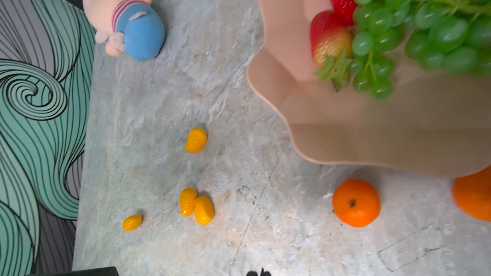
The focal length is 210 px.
Operator: Hooking the fruit bowl at (447, 121) and towing it rightward across the picture would take it which way, toward the centre or away from the centre? Format: JSON
Robot: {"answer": "away from the centre"}
Operator: Which half of the photo could be discarded by mistake without losing the strawberry at (331, 39), right or left? Format: JSON
Robot: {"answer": "left"}
Operator: Looking at a transparency of this image from its reverse side, is the fruit bowl at (447, 121) to the left or right? Format: JSON
Robot: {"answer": "left"}
